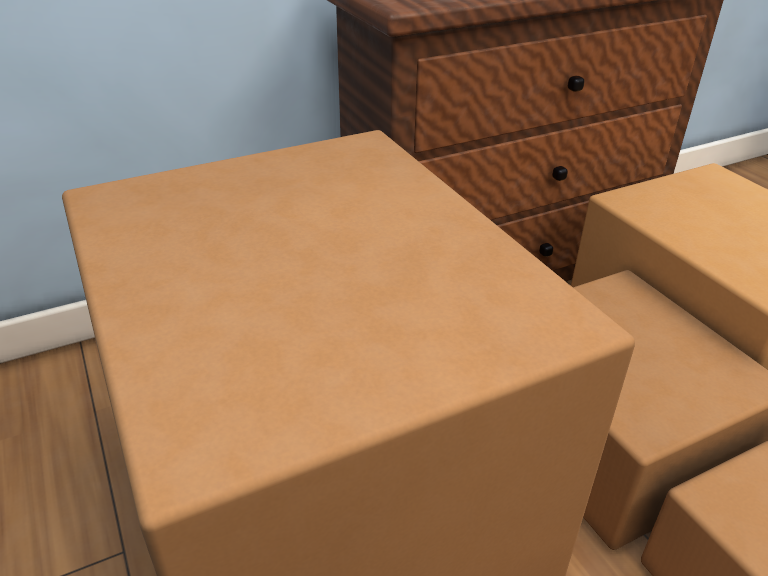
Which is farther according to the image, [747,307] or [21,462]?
[21,462]

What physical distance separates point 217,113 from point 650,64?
0.98 metres

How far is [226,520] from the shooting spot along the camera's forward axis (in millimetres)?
545

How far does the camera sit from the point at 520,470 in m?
0.72

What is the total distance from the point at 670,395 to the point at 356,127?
0.83m

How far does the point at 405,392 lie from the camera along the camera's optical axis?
622 mm

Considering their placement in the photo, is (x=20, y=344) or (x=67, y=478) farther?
(x=20, y=344)

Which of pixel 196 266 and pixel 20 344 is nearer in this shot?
pixel 196 266

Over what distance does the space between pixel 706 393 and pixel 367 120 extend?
0.83 meters

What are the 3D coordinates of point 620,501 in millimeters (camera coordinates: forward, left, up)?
(1110, -391, -353)

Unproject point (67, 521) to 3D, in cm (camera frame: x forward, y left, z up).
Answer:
(121.7, 57.4, -42.3)

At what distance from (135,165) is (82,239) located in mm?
700

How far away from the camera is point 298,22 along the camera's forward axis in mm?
1469

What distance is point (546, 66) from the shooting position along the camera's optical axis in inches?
54.78

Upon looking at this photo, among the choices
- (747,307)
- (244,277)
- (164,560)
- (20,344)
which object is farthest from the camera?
(20,344)

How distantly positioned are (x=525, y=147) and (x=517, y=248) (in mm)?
730

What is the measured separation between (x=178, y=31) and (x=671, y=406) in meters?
1.18

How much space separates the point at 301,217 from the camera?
878 millimetres

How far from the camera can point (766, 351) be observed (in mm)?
1209

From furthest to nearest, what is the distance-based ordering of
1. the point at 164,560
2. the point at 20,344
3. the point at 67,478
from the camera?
the point at 20,344 → the point at 67,478 → the point at 164,560

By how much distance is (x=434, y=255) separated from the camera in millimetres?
807

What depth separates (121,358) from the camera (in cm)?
65.6

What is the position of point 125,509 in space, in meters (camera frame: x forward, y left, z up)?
(1.239, 0.477, -0.409)
